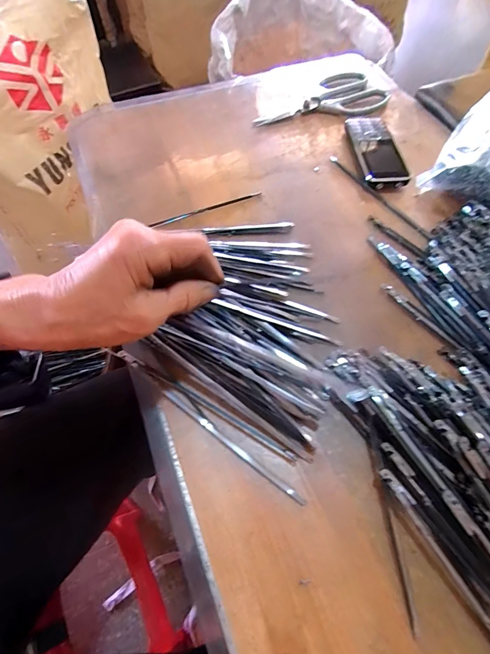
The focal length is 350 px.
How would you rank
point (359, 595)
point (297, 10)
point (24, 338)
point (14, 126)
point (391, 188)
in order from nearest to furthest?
point (24, 338) < point (359, 595) < point (391, 188) < point (14, 126) < point (297, 10)

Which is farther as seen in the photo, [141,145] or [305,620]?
[141,145]

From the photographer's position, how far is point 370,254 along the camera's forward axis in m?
0.37

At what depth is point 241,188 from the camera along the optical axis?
41.3 cm

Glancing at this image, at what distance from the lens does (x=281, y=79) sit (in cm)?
52.7

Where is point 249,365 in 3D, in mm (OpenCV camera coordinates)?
(4, 32, 289)

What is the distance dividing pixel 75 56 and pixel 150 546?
100.1 cm

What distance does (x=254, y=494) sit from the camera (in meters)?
0.25

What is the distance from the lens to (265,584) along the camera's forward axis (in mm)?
228

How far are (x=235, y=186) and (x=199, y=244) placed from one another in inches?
8.73

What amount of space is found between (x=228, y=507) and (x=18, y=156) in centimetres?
70.4

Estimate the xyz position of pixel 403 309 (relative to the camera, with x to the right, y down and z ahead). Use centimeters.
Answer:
(15.2, -1.7, 33.1)

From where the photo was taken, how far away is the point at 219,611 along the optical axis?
0.726 ft

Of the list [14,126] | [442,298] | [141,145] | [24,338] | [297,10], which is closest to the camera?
[24,338]

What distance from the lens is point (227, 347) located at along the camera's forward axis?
29.0 cm

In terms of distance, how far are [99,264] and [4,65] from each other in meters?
0.60

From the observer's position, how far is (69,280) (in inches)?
8.26

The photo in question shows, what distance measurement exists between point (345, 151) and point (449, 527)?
0.41m

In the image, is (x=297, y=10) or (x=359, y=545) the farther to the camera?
(x=297, y=10)

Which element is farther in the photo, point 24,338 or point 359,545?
point 359,545

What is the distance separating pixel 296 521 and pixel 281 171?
1.257 feet

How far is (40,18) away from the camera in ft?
1.90

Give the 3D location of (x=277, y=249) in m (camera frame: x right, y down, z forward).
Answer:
(0.035, -0.082, 0.365)
